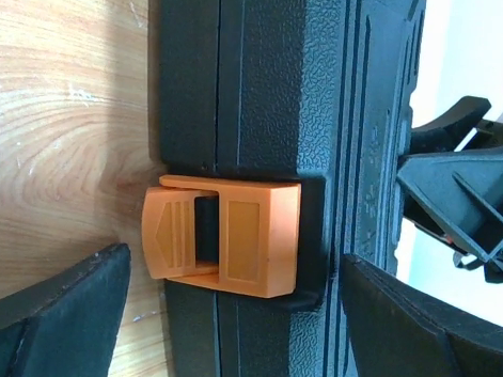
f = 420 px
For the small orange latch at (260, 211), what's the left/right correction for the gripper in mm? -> 9 to the right
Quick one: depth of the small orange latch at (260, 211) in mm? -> 130
